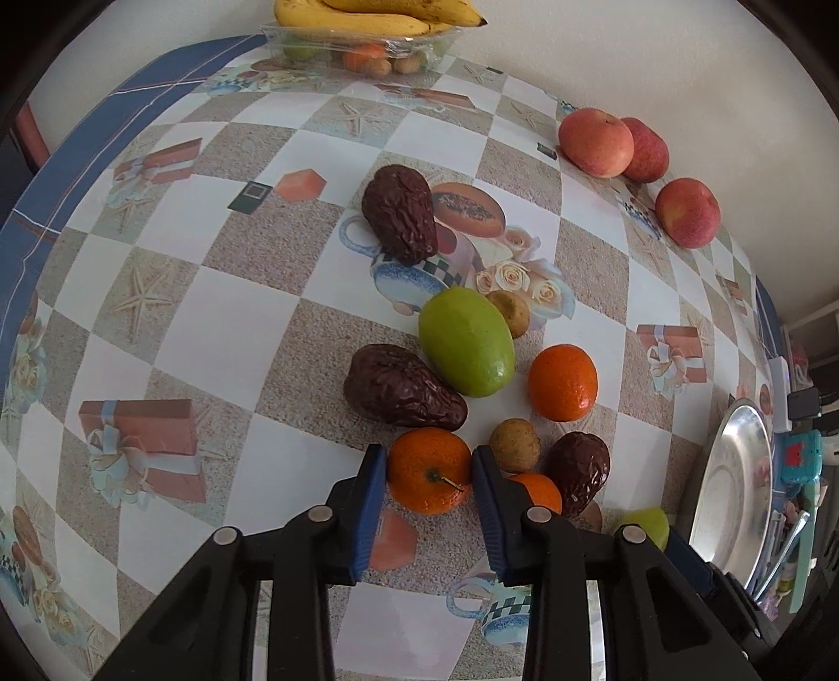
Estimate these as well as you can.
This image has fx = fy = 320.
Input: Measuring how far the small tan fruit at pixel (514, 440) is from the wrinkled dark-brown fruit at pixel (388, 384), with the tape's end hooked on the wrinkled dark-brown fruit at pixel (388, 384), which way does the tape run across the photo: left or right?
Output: right
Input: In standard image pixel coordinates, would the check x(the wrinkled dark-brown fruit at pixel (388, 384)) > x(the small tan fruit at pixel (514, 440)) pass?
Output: no
